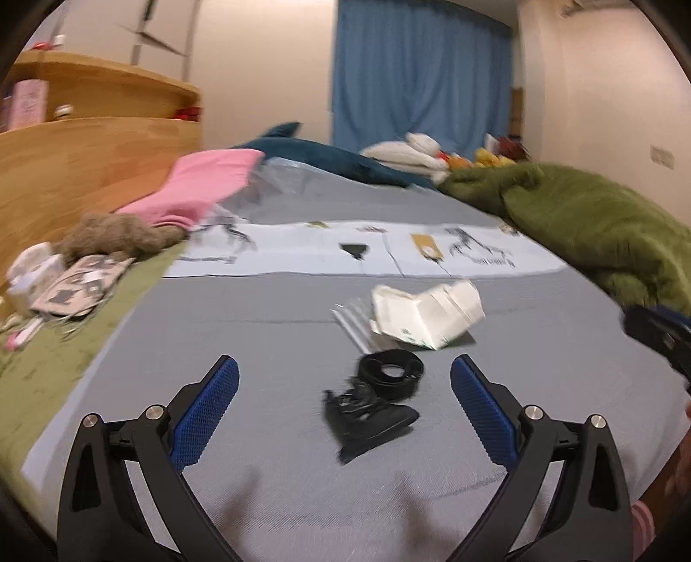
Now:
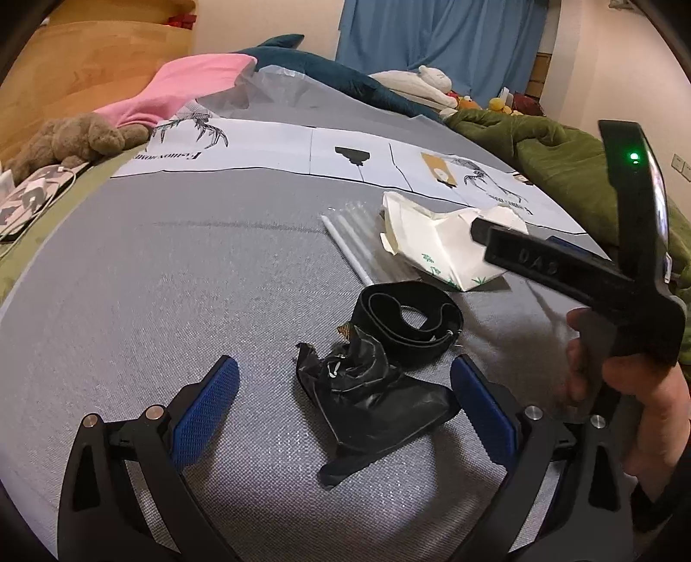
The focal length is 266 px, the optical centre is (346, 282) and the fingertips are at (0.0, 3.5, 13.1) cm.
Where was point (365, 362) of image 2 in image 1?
[362, 397]
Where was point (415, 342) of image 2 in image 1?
[392, 383]
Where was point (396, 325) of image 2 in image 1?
[380, 375]
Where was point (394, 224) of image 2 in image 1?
[380, 312]
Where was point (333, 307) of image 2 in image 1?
[345, 370]
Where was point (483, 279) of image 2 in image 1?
[449, 338]
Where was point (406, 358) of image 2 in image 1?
[385, 394]
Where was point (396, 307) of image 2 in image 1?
[379, 366]
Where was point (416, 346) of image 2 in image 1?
[392, 386]
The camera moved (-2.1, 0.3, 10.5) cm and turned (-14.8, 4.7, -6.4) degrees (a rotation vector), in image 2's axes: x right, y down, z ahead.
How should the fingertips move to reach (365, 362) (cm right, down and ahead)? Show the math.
Match in image 1: (362, 397)
Lens distortion: too large to triangulate
Depth ≈ 11.2 cm
Right of the camera = (x - centre x) * depth / focal length = (365 - 346) * 11.2 / 266 = 0.8 cm
Down from the camera = (y - centre y) * depth / focal length = (362 - 282) * 11.2 / 266 = 3.4 cm
Offset = (right, down, depth) - fingertips = (0.8, 3.4, 11.2) - (0.0, 3.5, 13.1) = (0.8, -0.1, -1.9) cm
Is that point where the fingertips would close? yes
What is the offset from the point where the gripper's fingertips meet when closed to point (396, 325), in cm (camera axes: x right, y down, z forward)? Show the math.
Match in image 1: (380, 375)
Lens distortion: small
With the camera's turn undone = (380, 375) rotated by (14.8, -4.7, 6.4) degrees = (350, 304)
Disparity in x = 350 - 396 = -46 px
Pixels from centre = 350 - 346 = 4 px
Depth = (focal length * move right - pixels from centre * move ahead) / disparity = (266 * (-2.1) - 4 * 10.5) / (-46) = (-558.6 - 42) / (-46) = -600.6 / (-46) = 13.1 cm
Right of the camera = (x - centre x) * depth / focal length = (396 - 346) * 13.1 / 266 = 2.5 cm
Down from the camera = (y - centre y) * depth / focal length = (325 - 282) * 13.1 / 266 = 2.1 cm
Offset = (right, down, depth) - fingertips = (2.5, 2.1, 13.1) - (0.0, 3.5, 13.1) = (2.5, -1.4, 0.0) cm
Is that point where the fingertips would close? maybe
